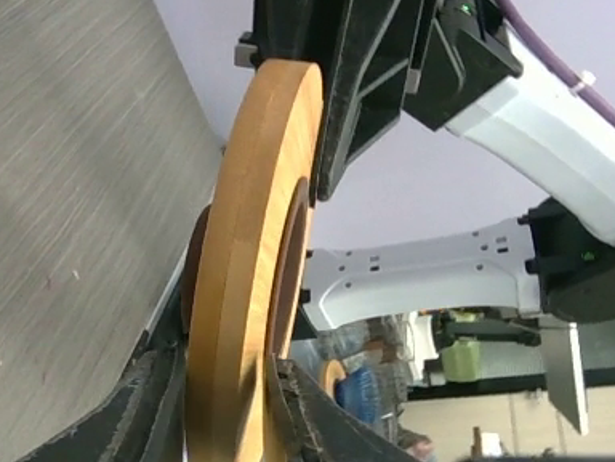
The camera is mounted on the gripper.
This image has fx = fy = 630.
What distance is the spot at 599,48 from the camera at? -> 0.732 m
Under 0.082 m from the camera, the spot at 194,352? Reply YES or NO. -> NO
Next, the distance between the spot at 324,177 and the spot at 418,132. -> 0.642 m
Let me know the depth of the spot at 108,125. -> 0.588 m
